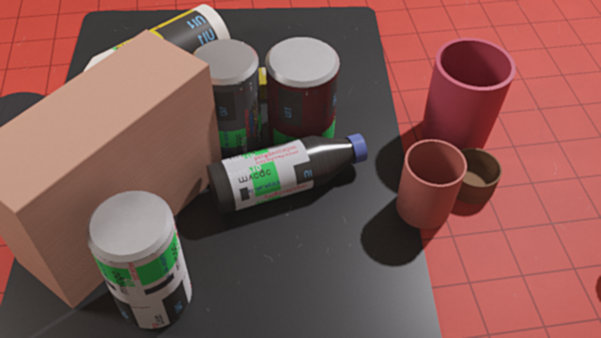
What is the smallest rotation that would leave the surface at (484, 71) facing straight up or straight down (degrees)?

approx. 89 deg

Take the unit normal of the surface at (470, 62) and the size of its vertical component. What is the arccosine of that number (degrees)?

approx. 89 deg

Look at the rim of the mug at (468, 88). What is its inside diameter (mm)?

approx. 72 millimetres

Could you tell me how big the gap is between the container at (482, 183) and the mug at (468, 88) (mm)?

approx. 9 millimetres

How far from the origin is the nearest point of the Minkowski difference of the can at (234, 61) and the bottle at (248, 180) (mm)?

approx. 17 millimetres

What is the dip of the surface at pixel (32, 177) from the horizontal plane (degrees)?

approx. 0 deg

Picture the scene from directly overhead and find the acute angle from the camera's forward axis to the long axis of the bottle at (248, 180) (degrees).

approx. 68 deg

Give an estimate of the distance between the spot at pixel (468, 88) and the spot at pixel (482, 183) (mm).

approx. 111 millimetres

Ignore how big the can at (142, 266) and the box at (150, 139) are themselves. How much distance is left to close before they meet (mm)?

approx. 17 millimetres

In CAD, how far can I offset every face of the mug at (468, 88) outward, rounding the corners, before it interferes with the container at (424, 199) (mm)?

approx. 46 millimetres

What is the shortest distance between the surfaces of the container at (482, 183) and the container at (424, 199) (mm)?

approx. 9 millimetres

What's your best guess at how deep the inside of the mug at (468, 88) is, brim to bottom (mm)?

approx. 102 millimetres

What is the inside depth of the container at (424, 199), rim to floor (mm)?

approx. 69 millimetres

